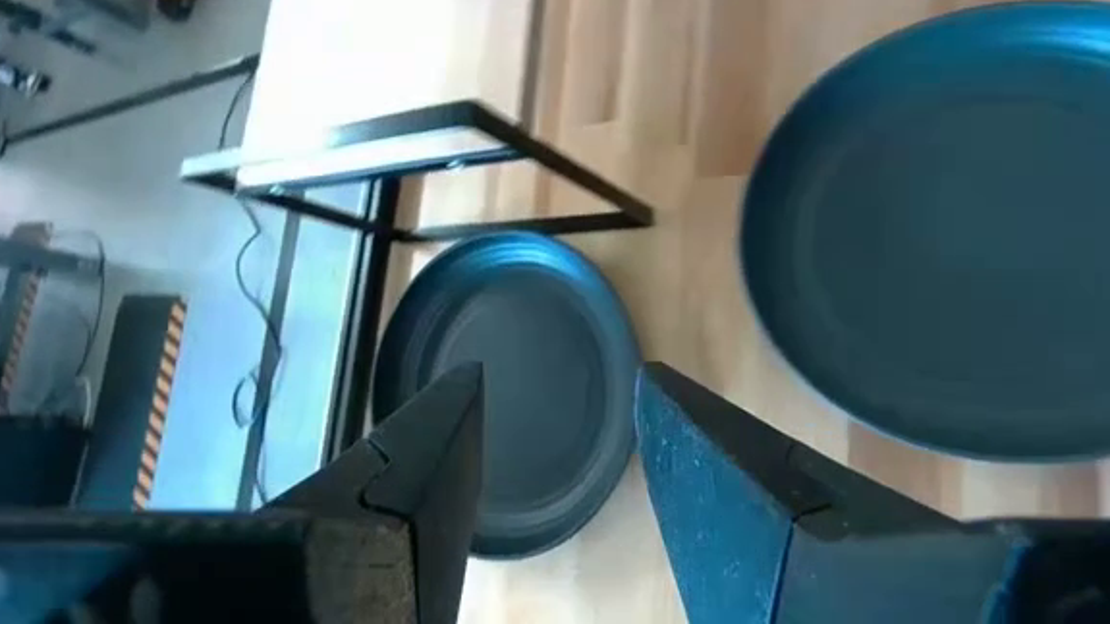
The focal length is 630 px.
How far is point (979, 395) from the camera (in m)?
0.257
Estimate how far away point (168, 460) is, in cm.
210.8
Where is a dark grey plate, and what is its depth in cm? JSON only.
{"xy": [935, 248], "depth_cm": 28.4}
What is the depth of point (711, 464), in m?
0.075
